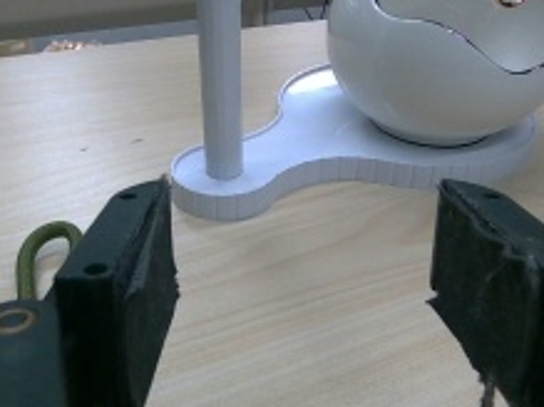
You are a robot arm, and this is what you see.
depth order the spot at 373,189 vs the spot at 113,348 - farther = The spot at 373,189
distance the spot at 50,229 to the spot at 339,207 = 14.4 cm
the spot at 50,229 z distance from camera = 24.7 cm
the spot at 150,306 z distance from camera = 8.3 cm
